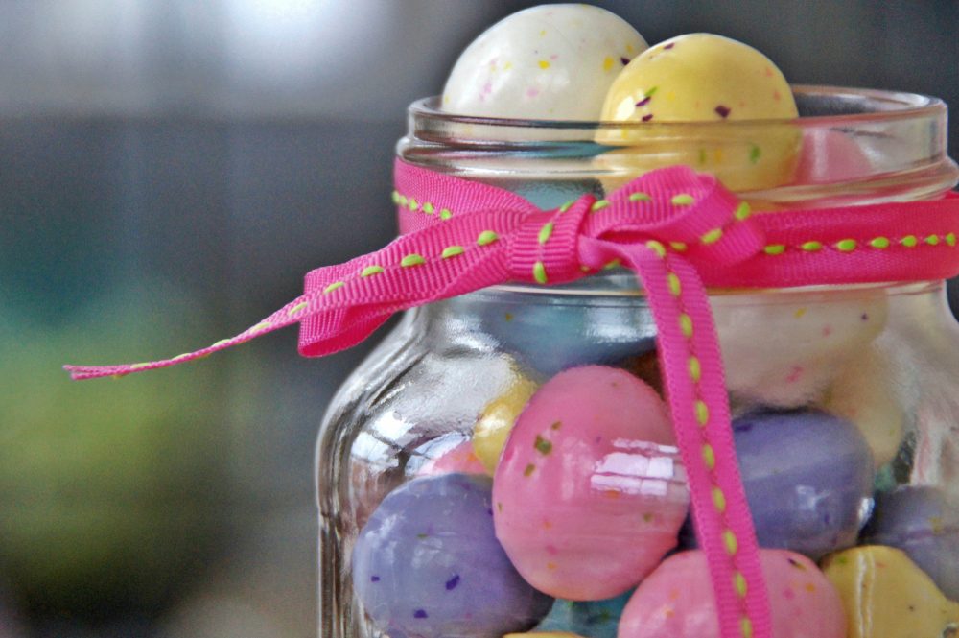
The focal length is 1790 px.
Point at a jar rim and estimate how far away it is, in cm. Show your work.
Location: (838, 96)
Edge pixels: (412, 115), (946, 107)
Size in the image = √((946 − 412)² + (115 − 107)²) = 534 px
Real size ≈ 7.7 cm
Depth = focal length × real size / size in the image = 1790 × 7.7 / 534 = 25.8 cm
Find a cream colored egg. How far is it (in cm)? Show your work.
Location: (793, 342)
Edge pixels: (724, 363), (887, 313)
Size in the image = √((887 − 724)² + (363 − 313)²) = 170 px
Real size ≈ 2.2 cm
Depth = focal length × real size / size in the image = 1790 × 2.2 / 170 = 23.2 cm
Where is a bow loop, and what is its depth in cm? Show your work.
Location: (679, 218)
Edge pixels: (595, 204), (761, 229)
Size in the image = √((761 − 595)² + (229 − 204)²) = 168 px
Real size ≈ 2.1 cm
Depth = focal length × real size / size in the image = 1790 × 2.1 / 168 = 22.4 cm
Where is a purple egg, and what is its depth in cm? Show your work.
Location: (802, 481)
Edge pixels: (750, 413), (850, 546)
Size in the image = √((850 − 750)² + (546 − 413)²) = 166 px
Real size ≈ 2.1 cm
Depth = focal length × real size / size in the image = 1790 × 2.1 / 166 = 22.6 cm
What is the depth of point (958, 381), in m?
0.248
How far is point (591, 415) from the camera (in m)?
0.222
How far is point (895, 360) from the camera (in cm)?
24.2
